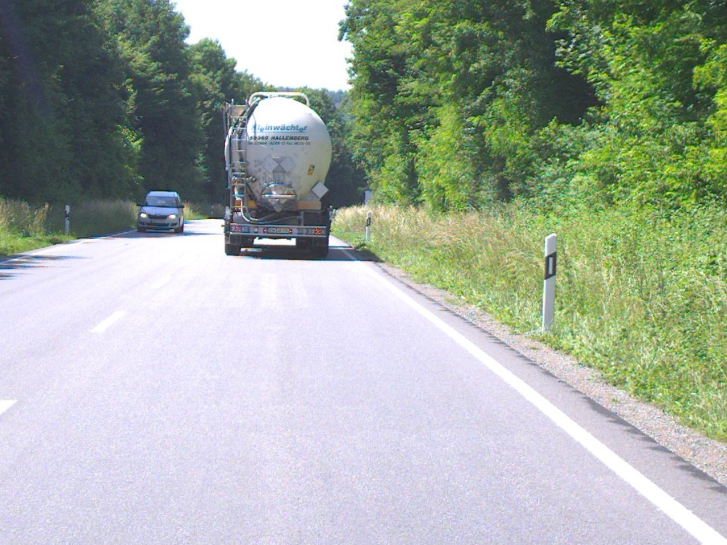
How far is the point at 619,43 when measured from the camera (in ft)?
160

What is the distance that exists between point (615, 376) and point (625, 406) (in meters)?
3.04

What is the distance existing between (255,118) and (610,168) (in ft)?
34.4

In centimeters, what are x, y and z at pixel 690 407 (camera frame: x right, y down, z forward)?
(235, 97, 1656)

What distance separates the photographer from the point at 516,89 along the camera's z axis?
61.7 metres

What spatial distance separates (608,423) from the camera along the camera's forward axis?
49.1 ft

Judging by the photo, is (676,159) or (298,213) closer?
(676,159)

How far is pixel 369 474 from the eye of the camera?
12.3 metres

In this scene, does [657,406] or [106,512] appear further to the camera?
[657,406]

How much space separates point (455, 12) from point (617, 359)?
47175 millimetres

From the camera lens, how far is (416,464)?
41.5 feet

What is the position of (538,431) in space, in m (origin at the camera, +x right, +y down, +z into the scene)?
(1.10, 0.99, 14.43)

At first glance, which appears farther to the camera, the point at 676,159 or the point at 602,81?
the point at 602,81

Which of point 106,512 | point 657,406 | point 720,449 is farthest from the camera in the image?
point 657,406

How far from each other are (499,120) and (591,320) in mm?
43809

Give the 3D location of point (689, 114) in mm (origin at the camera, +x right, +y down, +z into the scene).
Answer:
(5823, -2806, 40932)

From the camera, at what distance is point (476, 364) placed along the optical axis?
19.8 metres

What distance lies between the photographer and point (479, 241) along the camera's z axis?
133 ft

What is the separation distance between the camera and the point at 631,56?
45154 millimetres

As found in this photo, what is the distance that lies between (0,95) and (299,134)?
28937 millimetres

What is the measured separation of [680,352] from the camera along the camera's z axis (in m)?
20.7

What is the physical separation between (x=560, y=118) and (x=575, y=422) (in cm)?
4414

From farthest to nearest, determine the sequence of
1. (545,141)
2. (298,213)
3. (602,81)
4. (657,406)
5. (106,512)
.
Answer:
1. (545,141)
2. (602,81)
3. (298,213)
4. (657,406)
5. (106,512)
